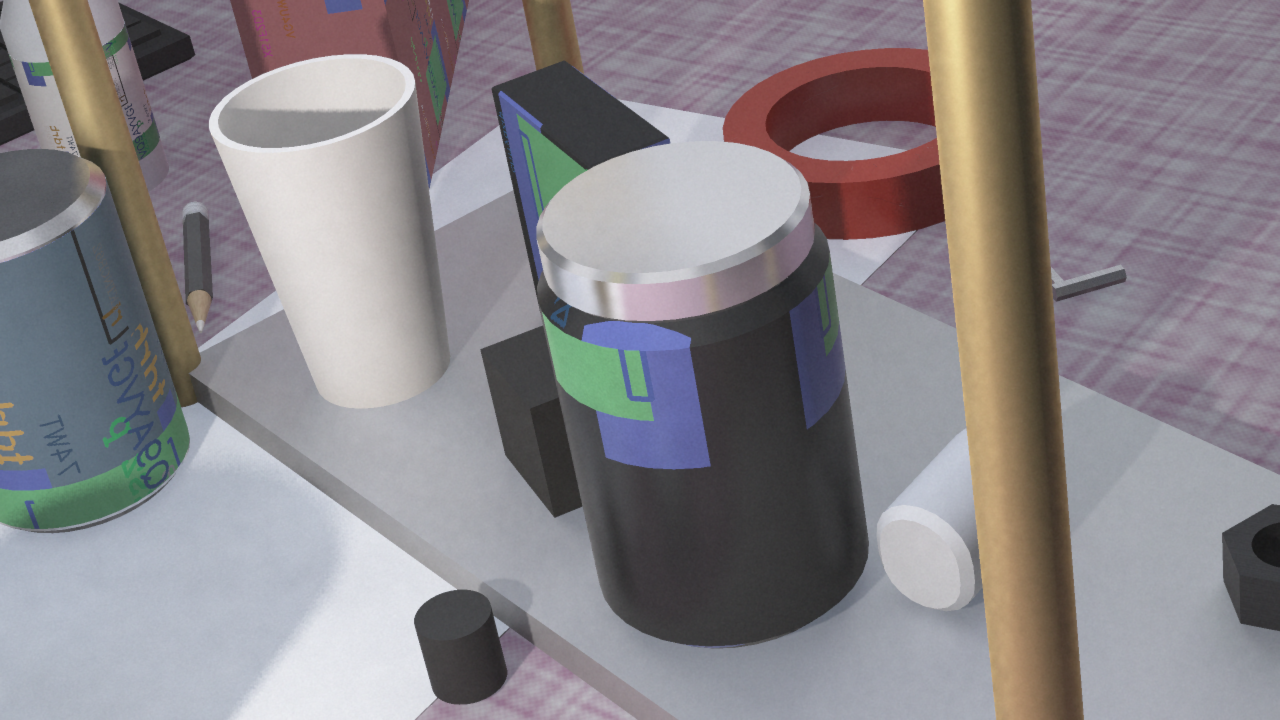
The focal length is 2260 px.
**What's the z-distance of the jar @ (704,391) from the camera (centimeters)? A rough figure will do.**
58 cm.

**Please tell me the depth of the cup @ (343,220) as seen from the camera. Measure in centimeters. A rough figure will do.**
72 cm.

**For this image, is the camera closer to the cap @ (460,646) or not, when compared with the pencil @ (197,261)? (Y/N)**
Y.

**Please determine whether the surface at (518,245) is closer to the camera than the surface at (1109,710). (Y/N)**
N.

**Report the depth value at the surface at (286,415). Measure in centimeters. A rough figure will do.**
77 cm.

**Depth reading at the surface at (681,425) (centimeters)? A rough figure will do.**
58 cm.

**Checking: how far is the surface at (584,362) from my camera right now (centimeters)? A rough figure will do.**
59 cm.

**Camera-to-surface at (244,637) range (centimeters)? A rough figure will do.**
69 cm.

